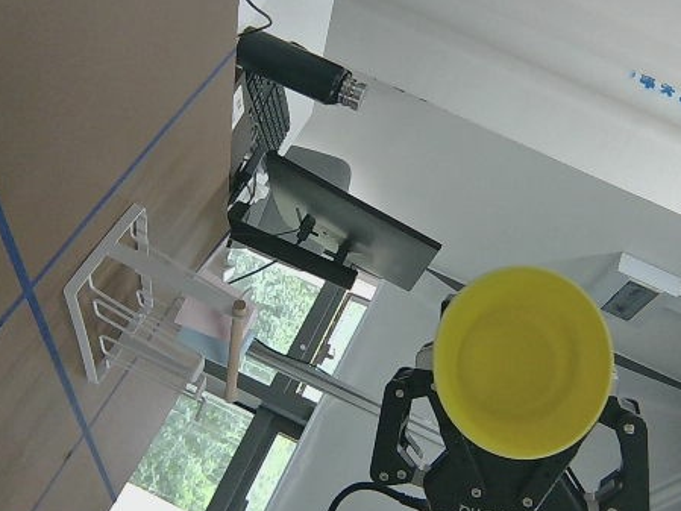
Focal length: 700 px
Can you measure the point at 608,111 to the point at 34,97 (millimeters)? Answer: 2419
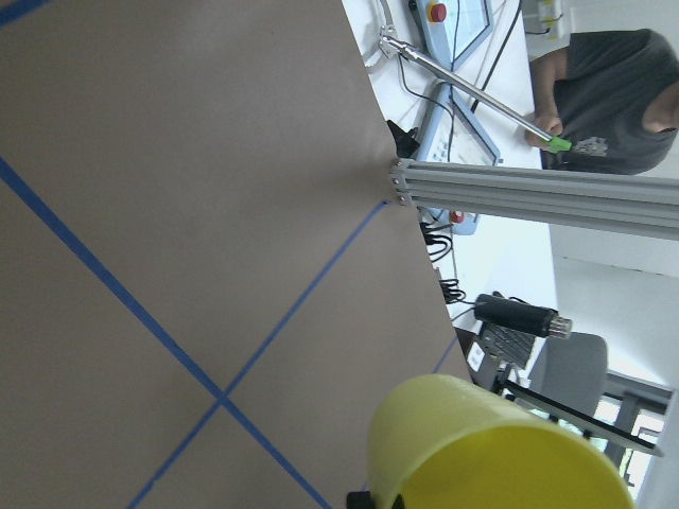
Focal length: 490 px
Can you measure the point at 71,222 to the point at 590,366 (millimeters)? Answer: 2152
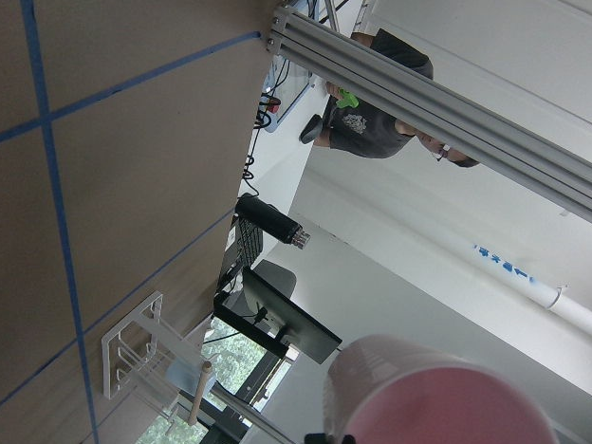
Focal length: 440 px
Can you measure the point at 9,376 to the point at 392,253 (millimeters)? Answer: 2237
